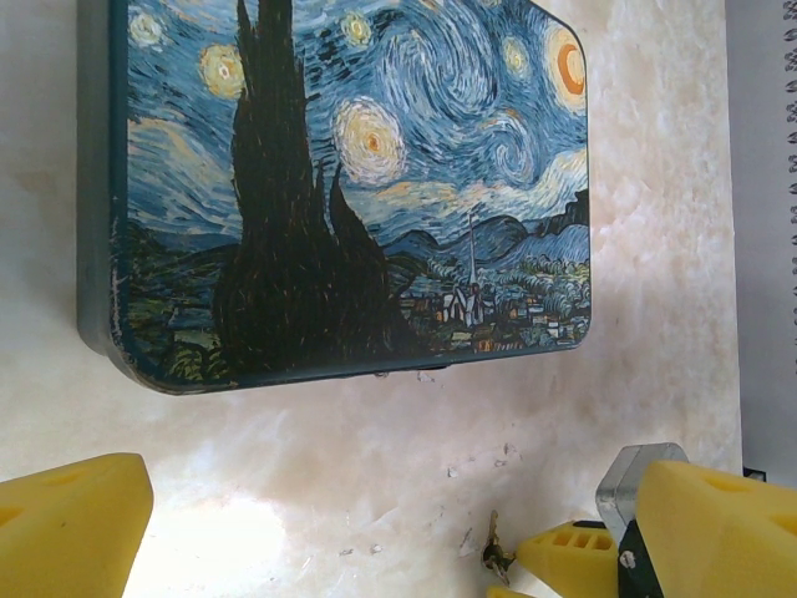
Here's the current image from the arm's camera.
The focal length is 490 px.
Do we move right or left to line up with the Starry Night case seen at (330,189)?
Hmm, left.
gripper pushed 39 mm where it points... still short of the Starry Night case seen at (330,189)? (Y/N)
Y
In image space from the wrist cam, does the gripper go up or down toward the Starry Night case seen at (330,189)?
Move up in the image.
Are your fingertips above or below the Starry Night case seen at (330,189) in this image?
The fingertips appear below the Starry Night case seen at (330,189) in the image.
